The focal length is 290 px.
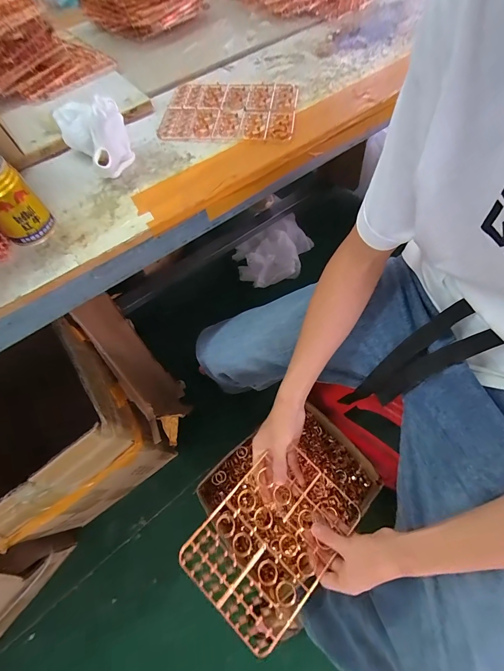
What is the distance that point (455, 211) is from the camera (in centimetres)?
25.9

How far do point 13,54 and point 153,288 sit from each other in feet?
2.02

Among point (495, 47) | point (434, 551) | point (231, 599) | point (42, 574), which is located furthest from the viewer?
point (42, 574)

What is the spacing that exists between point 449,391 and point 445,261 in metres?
0.17

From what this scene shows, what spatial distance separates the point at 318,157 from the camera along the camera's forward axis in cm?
53.2

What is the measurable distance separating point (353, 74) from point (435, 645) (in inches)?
34.15

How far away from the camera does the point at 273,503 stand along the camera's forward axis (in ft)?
1.46

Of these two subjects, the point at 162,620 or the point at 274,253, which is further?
the point at 274,253

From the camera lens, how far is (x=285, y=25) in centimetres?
62.0

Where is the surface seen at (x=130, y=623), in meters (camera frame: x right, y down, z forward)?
(-0.309, 0.733, 0.750)

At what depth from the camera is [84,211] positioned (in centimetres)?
43.0

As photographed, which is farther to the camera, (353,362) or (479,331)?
(353,362)

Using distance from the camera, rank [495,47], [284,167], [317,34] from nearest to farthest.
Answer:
[495,47] < [284,167] < [317,34]

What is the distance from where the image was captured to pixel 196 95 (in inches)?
21.04

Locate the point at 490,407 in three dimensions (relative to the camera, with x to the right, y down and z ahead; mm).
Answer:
(278, 84, 343)

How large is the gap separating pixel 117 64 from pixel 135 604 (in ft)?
4.05

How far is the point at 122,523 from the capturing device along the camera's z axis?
2.773ft

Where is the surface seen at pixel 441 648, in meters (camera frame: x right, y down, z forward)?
(0.220, 0.364, 0.342)

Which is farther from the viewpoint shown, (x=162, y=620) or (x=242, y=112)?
(x=162, y=620)

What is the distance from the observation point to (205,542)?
421 millimetres

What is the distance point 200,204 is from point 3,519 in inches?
24.51

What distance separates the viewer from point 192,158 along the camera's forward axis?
47.2cm

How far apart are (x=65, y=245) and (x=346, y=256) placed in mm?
387
